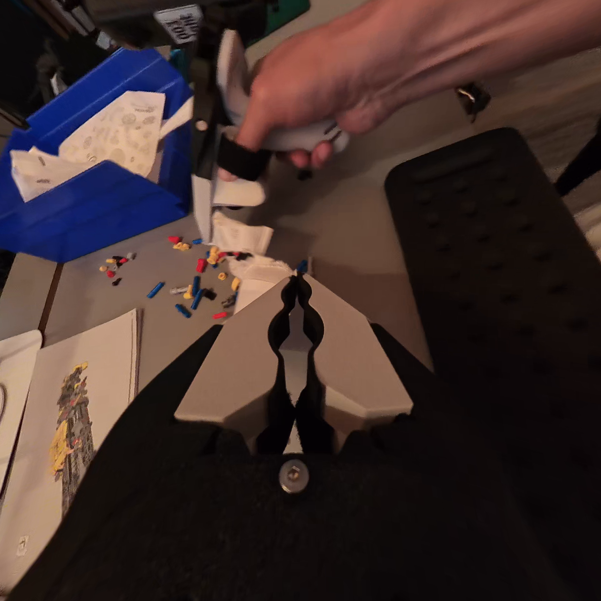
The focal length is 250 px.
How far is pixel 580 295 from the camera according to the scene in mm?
141

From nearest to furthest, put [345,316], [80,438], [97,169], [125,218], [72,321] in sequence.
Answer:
[345,316]
[97,169]
[80,438]
[125,218]
[72,321]

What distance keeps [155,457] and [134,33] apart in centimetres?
27.6

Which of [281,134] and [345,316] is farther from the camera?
[281,134]

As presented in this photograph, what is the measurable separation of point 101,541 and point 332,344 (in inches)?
2.67

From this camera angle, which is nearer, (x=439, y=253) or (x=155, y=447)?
(x=155, y=447)

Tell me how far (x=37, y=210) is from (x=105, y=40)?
0.831m

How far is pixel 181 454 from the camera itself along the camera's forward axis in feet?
0.185

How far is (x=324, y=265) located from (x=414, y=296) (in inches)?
3.24

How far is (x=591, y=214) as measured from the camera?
200 millimetres

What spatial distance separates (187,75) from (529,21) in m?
0.520

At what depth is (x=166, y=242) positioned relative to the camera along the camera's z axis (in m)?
0.330

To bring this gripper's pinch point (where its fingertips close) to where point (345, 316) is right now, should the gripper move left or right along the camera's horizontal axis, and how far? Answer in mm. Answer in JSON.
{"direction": "right", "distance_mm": 18}

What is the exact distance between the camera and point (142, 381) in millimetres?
271

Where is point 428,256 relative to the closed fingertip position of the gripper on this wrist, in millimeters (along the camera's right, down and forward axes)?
(92, -17, 29)

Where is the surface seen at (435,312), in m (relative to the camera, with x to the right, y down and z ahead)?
(0.092, 0.008, 0.171)

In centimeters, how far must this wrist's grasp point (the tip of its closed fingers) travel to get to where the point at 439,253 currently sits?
10.4

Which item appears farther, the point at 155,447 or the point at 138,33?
the point at 138,33

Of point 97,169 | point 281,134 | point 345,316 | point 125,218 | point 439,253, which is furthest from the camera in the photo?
point 125,218

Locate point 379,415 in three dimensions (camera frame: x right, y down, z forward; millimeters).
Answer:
(20, 30, 65)

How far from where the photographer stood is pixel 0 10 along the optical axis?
85.1 centimetres

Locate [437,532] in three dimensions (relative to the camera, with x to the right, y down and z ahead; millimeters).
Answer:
(23, 39, 43)

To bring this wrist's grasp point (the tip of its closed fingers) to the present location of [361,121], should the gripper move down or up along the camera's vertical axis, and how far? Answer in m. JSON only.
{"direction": "up", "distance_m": 0.118}

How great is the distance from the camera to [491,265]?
0.163 meters

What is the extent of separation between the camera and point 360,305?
0.208 m

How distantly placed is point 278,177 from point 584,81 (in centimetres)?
131.9

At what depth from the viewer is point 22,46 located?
2.838ft
